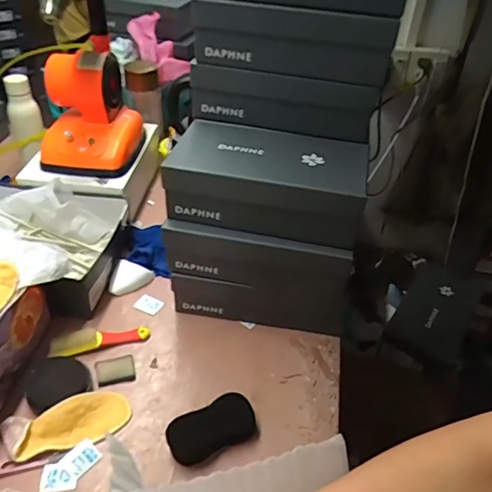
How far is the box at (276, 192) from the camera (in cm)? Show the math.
Endpoints: (161, 166), (366, 199)
Real span: about 32.9 cm
Span in pixels = sqrt((366 - 161)^2 + (199 - 166)^2) = 208 px
Focal length: about 480 px
Depth = focal length * real span / span in pixels = 480 * 32.9 / 208 = 75.9 cm
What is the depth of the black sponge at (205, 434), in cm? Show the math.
Endpoints: (169, 449), (252, 409)
Real span: about 13.2 cm
Span in pixels = sqrt((252 - 169)^2 + (449 - 409)^2) = 92 px
Depth = focal length * real span / span in pixels = 480 * 13.2 / 92 = 68.9 cm
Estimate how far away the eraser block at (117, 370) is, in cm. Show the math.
Endpoints: (96, 375), (135, 366)
Real span: about 6.4 cm
Span in pixels = sqrt((135 - 96)^2 + (375 - 366)^2) = 40 px
Depth = focal length * real span / span in pixels = 480 * 6.4 / 40 = 76.8 cm
